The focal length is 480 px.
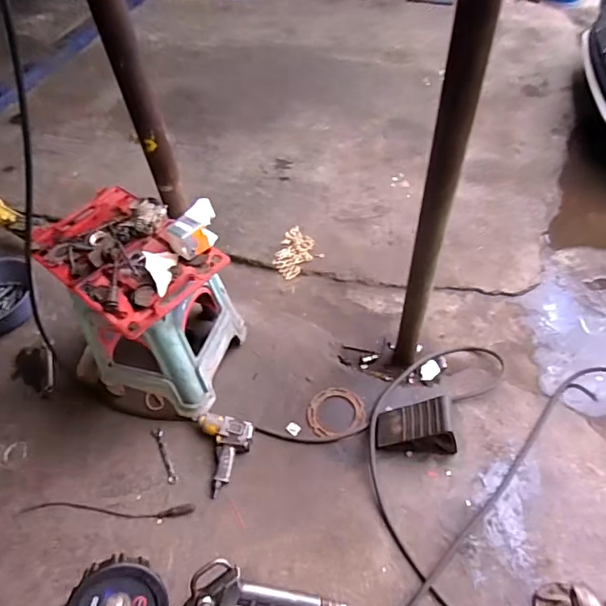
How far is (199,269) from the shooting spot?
1.270 metres

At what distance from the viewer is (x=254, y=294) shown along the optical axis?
2.036 meters

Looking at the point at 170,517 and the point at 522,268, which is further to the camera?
the point at 522,268

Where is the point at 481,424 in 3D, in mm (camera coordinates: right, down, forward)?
(588, 399, 1570)

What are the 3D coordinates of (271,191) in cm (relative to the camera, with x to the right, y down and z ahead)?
(-16.2, -57.0, 243.3)

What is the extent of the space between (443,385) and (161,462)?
1.001 m

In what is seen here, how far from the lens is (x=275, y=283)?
2.102 meters

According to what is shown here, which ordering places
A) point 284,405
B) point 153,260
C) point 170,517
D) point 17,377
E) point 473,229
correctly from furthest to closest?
point 473,229 → point 17,377 → point 284,405 → point 170,517 → point 153,260

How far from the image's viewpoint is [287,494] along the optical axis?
1.484 metres

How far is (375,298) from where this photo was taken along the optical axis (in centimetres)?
204.0

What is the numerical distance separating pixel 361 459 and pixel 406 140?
6.013 feet

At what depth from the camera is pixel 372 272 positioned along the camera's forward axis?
2.106 metres

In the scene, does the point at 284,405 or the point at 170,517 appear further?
the point at 284,405

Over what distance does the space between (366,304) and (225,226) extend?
806 millimetres

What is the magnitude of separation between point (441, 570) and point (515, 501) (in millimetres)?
306

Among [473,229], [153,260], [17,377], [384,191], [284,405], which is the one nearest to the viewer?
[153,260]

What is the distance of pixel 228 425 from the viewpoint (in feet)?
5.106

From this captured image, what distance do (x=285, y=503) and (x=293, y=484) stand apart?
6.3 cm

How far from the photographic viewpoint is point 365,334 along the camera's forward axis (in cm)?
188.5

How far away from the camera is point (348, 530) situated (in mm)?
1411

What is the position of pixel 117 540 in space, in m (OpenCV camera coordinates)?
(-0.559, 0.718, 1.442)

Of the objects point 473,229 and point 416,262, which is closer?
point 416,262

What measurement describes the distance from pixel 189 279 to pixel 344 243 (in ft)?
3.548
